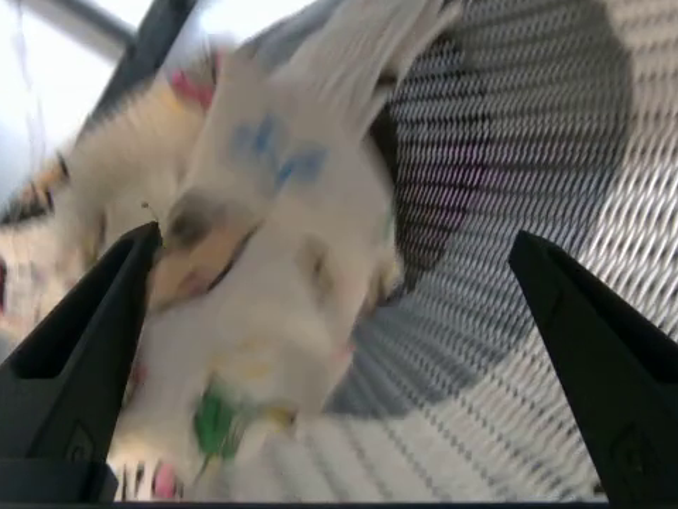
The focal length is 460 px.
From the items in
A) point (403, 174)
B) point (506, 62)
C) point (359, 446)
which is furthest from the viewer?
point (403, 174)

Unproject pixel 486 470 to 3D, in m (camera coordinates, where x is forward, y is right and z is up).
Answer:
(0.330, 0.103, -0.152)

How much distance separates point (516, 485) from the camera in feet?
1.047

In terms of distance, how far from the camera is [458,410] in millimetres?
386

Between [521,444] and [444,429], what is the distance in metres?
0.056

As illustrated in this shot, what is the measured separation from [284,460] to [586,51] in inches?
17.37

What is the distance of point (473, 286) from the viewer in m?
0.519

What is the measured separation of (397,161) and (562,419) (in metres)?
0.395

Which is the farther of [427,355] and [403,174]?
[403,174]

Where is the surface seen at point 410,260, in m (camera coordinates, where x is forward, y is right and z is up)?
(0.598, 0.090, -0.008)

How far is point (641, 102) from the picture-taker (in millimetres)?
453

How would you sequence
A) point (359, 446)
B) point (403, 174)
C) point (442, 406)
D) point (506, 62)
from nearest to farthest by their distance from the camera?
point (359, 446), point (442, 406), point (506, 62), point (403, 174)

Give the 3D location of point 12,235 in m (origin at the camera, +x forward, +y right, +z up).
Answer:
(0.124, -0.095, 0.006)

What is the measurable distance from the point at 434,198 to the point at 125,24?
1.363 feet

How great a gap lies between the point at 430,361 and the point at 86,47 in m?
0.469

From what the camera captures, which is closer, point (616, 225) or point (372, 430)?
point (372, 430)

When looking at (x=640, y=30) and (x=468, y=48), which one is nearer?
(x=640, y=30)

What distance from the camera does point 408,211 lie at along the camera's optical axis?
2.076 ft

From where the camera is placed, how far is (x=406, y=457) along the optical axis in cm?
32.7

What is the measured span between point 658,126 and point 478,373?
287 mm

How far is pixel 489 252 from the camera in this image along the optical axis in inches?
20.99

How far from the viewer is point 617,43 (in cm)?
42.1

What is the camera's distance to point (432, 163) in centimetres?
62.0
